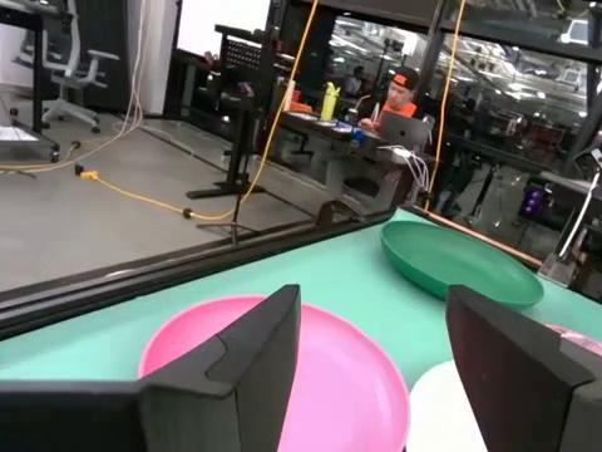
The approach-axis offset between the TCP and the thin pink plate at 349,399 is 15.3 cm.
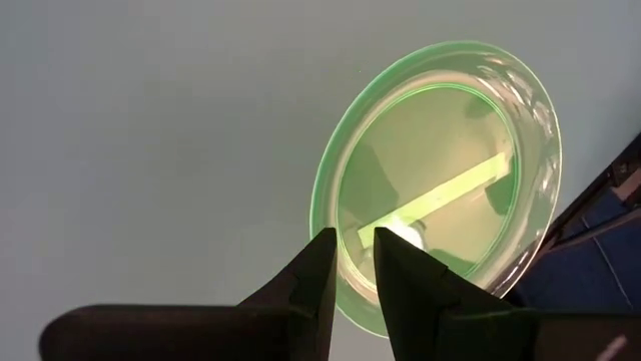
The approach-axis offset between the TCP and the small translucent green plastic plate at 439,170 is 6.8 cm.
